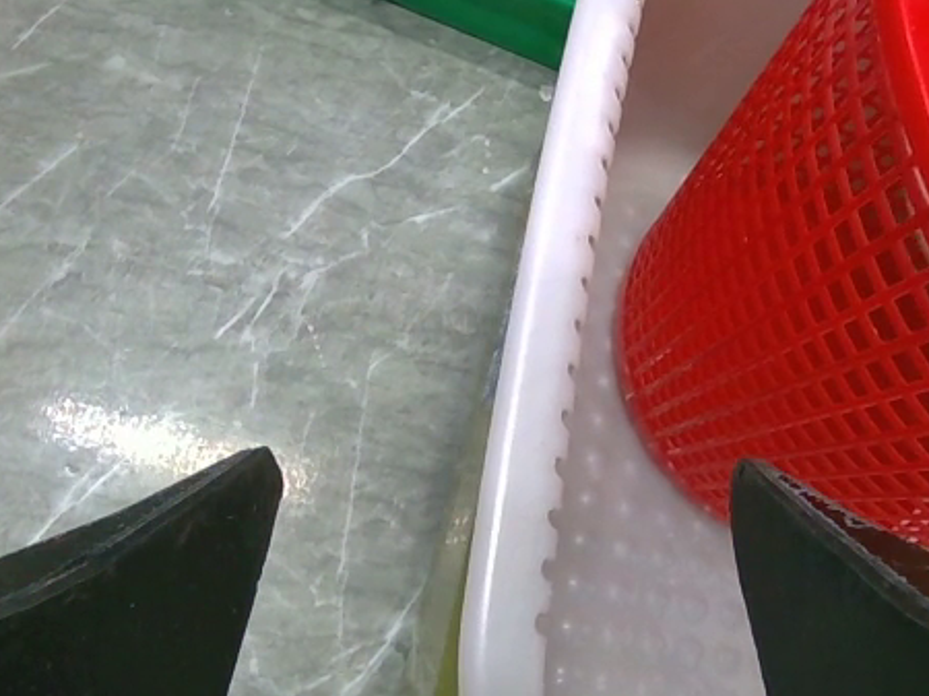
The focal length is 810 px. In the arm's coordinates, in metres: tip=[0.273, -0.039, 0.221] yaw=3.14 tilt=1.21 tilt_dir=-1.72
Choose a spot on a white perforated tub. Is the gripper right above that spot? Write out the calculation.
White perforated tub: at (519, 496)
Going straight down, the gripper lands at: (346, 558)
Gap right in the image ≈ 0.015 m
Gap up in the image ≈ 0.001 m
Image right, in the arm's axes = (cos(yaw), sin(yaw)) = (cos(3.14), sin(3.14)) = (-1.000, 0.002)
Image up, in the arm's axes = (-sin(yaw), cos(yaw)) = (-0.002, -1.000)
Move = gap right × image right + gap up × image up = 0.015 × (-1.000, 0.002) + 0.001 × (-0.002, -1.000) = (-0.015, -0.001) m
New position = tip + move = (0.273, -0.039) + (-0.015, -0.001) = (0.258, -0.040) m
Distance to move = √((-0.015)² + (-0.001)²) = 0.015 m
Lined up (within 0.02 m)? 0.015 < 0.02, so yes
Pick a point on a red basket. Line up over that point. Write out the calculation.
Red basket: at (845, 290)
Going straight down, the gripper lands at: (346, 558)
Gap right in the image ≈ 0.088 m
Gap up in the image ≈ 0.051 m
Image right, in the arm's axes = (cos(yaw), sin(yaw)) = (cos(3.14), sin(3.14)) = (-1.000, 0.002)
Image up, in the arm's axes = (-sin(yaw), cos(yaw)) = (-0.002, -1.000)
Move = gap right × image right + gap up × image up = 0.088 × (-1.000, 0.002) + 0.051 × (-0.002, -1.000) = (-0.088, -0.051) m
New position = tip + move = (0.273, -0.039) + (-0.088, -0.051) = (0.185, -0.090) m
Distance to move = √((-0.088)² + (-0.051)²) = 0.102 m
Lined up already (within 0.02 m)? 0.102 ≥ 0.02, so no
